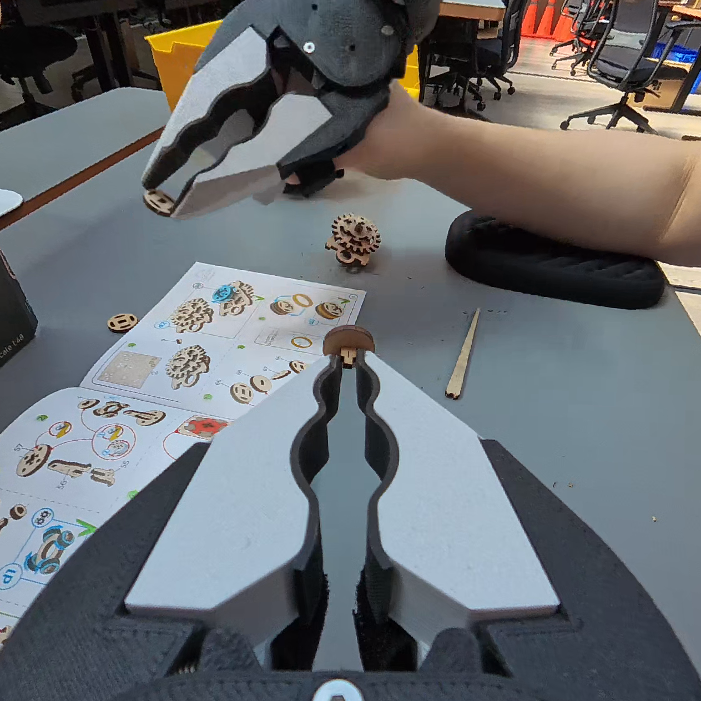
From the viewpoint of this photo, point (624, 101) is 355.2 centimeters away.
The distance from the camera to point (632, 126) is 393.6 centimeters.
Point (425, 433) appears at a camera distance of 9.6 centimeters.
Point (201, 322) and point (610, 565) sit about 29.4 centimeters from each other.
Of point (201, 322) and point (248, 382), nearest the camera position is point (248, 382).
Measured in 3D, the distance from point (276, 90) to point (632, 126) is 467.8 centimeters.
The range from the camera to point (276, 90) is 28.2 centimeters.
